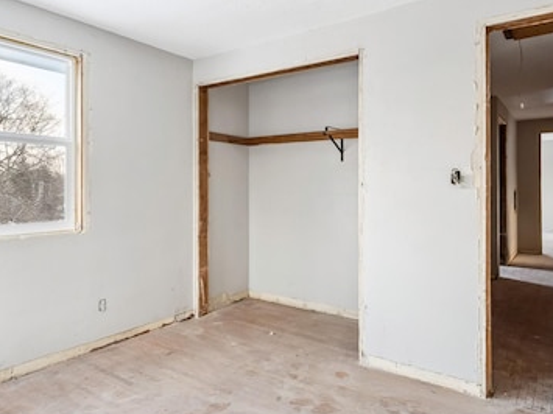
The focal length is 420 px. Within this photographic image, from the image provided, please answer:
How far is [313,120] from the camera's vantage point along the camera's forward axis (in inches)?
167

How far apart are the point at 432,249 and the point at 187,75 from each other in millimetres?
2747

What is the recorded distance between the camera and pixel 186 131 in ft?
13.1

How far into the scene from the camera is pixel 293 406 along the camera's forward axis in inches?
96.0

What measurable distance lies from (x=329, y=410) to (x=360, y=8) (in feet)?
8.42

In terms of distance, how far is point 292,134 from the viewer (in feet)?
14.3

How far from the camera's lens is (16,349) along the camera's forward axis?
287 centimetres

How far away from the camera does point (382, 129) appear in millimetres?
2864

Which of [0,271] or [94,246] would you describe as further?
[94,246]

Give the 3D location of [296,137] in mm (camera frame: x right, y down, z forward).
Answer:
(214, -725, 4282)

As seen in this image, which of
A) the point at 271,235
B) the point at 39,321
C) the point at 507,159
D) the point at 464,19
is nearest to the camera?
the point at 464,19

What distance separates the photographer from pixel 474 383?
255 centimetres

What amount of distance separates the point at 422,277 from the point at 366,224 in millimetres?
519

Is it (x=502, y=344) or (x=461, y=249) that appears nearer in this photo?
(x=461, y=249)

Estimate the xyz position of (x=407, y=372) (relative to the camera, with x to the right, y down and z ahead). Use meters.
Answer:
(0.88, 1.11, 2.83)

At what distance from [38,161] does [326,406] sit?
2566mm

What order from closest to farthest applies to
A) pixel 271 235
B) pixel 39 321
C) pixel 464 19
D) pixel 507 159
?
pixel 464 19
pixel 39 321
pixel 271 235
pixel 507 159

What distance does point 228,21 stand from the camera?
3063 mm

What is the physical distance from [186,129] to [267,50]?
111cm

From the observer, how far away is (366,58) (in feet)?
9.55

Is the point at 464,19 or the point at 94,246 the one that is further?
the point at 94,246

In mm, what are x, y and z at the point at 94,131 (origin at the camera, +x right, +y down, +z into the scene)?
(-1413, -595, 3253)

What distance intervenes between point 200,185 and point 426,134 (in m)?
2.23
